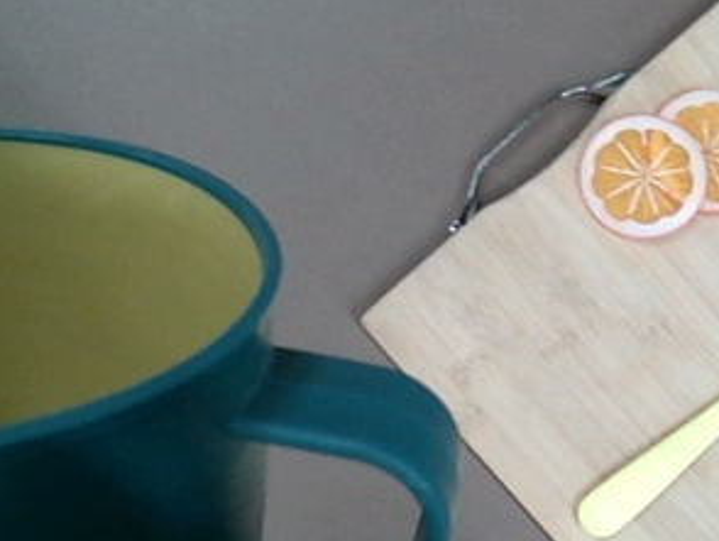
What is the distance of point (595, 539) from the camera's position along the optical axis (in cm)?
43.6

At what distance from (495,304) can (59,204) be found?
310mm

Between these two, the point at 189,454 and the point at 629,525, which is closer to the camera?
the point at 189,454

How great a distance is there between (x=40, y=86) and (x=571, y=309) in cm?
26.9

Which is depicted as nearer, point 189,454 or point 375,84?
point 189,454

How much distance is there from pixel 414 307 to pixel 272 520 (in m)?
0.123

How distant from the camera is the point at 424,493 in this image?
114 millimetres

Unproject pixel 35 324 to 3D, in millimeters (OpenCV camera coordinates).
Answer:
(-51, 9, 159)

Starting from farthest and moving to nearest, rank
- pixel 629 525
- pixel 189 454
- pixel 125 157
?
pixel 629 525 → pixel 125 157 → pixel 189 454

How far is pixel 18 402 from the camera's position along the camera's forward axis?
0.167m

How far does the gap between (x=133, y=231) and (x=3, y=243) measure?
0.069ft

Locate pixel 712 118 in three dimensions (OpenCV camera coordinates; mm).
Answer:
(166, -72, 433)

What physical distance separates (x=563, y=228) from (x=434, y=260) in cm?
6.3

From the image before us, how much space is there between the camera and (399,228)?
0.458 metres

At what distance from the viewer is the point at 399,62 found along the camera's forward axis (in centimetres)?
46.0

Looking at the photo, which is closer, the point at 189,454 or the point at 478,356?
the point at 189,454

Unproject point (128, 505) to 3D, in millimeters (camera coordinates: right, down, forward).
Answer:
(-24, 25, 103)

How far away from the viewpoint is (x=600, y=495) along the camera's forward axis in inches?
16.96

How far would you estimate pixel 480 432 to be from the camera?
1.441 feet

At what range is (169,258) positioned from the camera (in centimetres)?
14.7

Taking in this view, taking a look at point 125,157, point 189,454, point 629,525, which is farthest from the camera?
point 629,525

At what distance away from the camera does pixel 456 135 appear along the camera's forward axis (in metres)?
0.458

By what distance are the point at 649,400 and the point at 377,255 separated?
0.481ft
